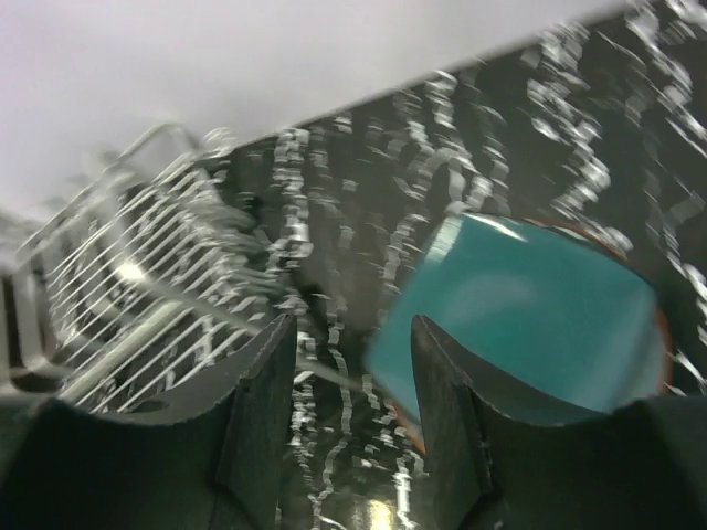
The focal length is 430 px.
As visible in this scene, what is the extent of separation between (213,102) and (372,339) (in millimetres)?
382

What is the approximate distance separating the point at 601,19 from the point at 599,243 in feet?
0.911

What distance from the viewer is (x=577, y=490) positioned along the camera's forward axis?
0.148 feet

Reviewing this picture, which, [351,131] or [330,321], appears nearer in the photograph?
[330,321]

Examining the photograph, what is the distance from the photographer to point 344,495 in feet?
1.274

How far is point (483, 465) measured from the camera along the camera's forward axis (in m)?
0.066

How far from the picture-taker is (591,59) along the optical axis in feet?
1.514

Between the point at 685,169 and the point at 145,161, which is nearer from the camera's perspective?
the point at 685,169

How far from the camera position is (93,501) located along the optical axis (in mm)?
42

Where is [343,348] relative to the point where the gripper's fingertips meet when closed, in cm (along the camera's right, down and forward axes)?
(-1.4, 6.2, 29.8)

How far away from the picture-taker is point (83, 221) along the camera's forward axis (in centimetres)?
73.0

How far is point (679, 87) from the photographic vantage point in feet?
1.344

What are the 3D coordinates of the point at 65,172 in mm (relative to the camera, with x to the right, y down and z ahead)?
(-463, -154, 677)

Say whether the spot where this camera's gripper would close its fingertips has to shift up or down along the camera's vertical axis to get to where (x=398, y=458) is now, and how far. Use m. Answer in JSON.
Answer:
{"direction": "down", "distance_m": 0.148}

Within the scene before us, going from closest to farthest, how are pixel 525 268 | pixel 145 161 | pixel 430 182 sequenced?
pixel 525 268 < pixel 430 182 < pixel 145 161

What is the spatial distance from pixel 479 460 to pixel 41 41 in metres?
0.623

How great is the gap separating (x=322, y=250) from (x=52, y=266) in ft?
1.637

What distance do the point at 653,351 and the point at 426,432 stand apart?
243 millimetres

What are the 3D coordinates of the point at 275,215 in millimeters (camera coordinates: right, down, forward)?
(-106, -70, 560)

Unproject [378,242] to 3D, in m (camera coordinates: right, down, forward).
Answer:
(0.023, -0.030, 0.481)

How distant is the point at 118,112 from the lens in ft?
1.881

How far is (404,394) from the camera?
1.148 feet

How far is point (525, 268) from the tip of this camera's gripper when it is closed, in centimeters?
23.6

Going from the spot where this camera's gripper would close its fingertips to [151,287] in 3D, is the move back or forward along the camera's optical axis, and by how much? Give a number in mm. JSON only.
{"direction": "forward", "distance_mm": 117}

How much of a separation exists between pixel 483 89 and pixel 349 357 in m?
0.344

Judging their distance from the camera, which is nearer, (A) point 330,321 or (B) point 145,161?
(A) point 330,321

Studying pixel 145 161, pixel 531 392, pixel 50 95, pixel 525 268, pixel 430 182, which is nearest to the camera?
pixel 531 392
